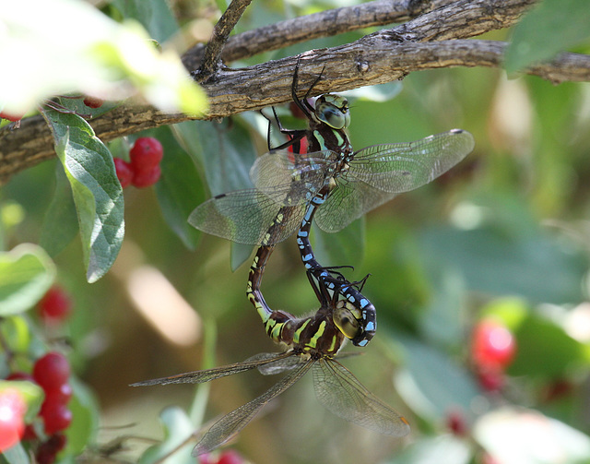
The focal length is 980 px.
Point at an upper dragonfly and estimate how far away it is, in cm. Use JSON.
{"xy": [326, 178], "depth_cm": 24.4}
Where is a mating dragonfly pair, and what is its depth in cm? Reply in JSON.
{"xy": [333, 208], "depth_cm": 24.4}
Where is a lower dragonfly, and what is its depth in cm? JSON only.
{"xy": [296, 362], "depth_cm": 24.2}
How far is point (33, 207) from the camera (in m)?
0.339
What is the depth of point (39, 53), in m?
0.132
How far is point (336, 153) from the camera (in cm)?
24.4
